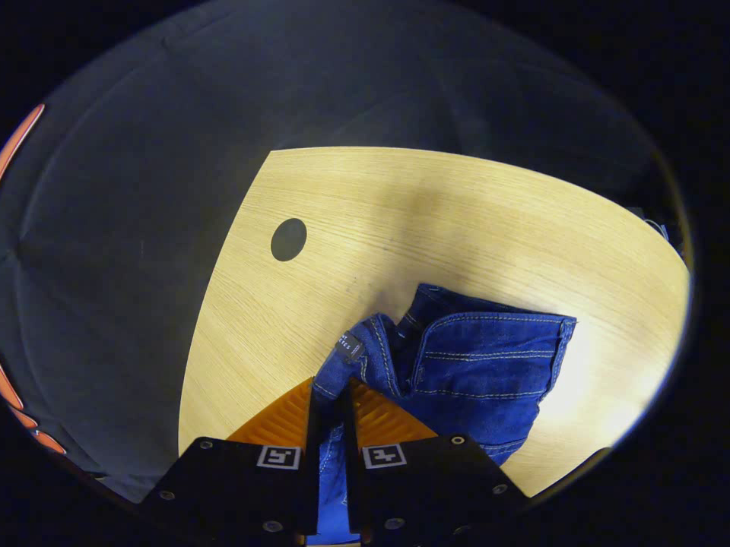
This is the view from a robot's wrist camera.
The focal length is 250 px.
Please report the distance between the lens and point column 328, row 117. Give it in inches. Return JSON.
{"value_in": 14.0}
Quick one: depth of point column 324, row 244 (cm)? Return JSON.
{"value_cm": 25.5}
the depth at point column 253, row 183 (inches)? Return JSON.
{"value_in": 13.9}
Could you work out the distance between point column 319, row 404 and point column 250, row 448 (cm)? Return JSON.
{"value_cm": 5.4}
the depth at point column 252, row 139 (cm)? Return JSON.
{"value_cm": 30.7}
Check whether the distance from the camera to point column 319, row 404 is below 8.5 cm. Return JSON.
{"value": false}
